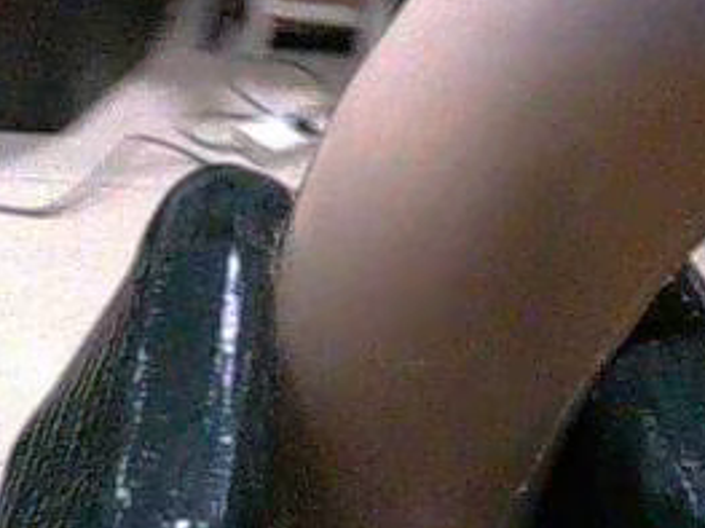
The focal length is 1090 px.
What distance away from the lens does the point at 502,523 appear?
72mm

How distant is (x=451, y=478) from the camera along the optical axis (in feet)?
0.229

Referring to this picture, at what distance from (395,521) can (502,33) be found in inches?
1.27

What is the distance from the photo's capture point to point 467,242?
0.204 ft

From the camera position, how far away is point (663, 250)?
2.46 inches

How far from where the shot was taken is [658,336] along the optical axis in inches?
2.70

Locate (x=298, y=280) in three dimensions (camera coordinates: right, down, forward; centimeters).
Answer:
(-0.3, 0.1, 6.9)

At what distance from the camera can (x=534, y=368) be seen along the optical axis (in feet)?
0.214

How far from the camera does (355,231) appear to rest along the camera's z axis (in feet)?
0.215

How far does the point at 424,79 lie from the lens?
62 mm

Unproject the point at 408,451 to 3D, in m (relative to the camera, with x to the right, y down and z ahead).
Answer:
(0.003, 0.011, 0.069)

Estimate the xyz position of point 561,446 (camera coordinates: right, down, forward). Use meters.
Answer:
(0.013, 0.011, 0.070)

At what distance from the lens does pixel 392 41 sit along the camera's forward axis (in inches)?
2.59
